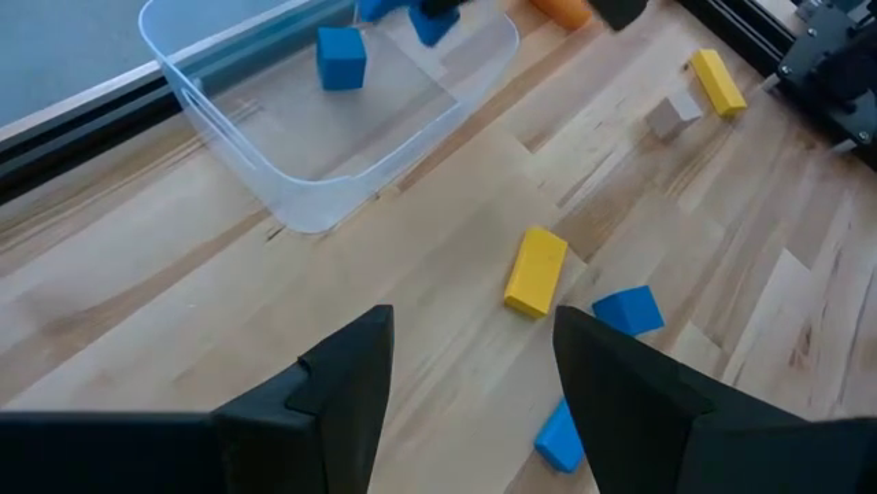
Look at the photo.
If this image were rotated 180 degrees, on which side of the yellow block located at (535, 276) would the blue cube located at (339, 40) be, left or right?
right

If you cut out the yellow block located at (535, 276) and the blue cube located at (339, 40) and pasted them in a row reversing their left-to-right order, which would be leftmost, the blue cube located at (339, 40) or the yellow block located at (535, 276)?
the yellow block

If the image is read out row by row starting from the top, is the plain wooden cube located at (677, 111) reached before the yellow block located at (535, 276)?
yes

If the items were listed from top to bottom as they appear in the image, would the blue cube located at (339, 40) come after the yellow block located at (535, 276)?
no

